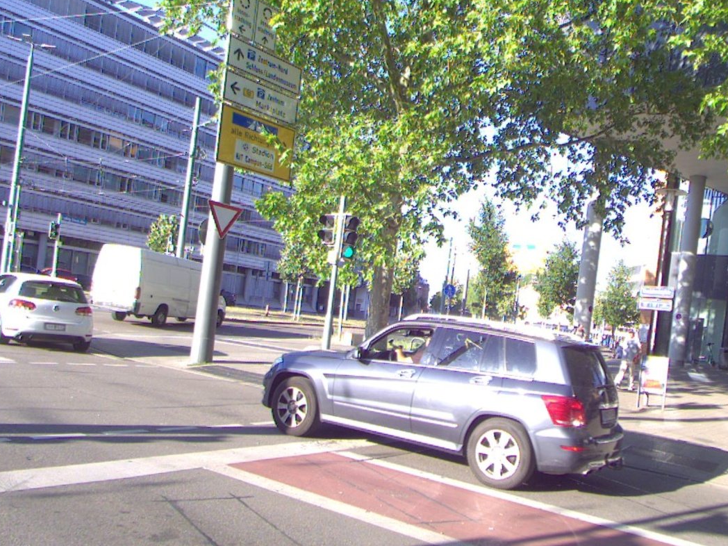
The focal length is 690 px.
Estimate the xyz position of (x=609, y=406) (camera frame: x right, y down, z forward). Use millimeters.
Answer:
(2449, 1276, 6571)

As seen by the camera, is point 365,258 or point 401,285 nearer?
point 365,258

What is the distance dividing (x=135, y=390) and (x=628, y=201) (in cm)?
1716

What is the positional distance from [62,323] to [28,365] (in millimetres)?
2500

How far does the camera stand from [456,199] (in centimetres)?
1536

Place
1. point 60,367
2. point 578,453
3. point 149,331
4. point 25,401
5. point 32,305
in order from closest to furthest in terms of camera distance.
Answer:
point 578,453 < point 25,401 < point 60,367 < point 32,305 < point 149,331

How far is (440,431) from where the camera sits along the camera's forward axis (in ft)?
23.5

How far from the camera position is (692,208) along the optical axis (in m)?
33.9

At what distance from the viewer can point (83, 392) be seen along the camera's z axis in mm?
9981

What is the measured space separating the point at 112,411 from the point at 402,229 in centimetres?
853

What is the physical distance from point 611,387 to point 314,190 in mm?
11680

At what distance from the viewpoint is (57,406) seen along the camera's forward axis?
28.3ft

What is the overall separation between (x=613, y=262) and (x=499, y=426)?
160ft

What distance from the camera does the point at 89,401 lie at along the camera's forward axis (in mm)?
9114

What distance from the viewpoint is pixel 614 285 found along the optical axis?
51.4 metres

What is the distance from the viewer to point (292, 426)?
831cm

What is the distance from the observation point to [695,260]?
111ft

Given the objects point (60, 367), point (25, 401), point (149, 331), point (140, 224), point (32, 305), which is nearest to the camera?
point (25, 401)

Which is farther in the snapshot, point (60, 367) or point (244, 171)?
point (244, 171)

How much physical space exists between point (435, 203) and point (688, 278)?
2317 centimetres

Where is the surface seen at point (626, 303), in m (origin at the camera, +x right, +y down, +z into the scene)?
(20.09, 2.18, 50.75)

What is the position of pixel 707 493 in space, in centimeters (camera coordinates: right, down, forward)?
(397, 244, 746)

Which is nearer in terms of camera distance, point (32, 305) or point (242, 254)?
point (32, 305)
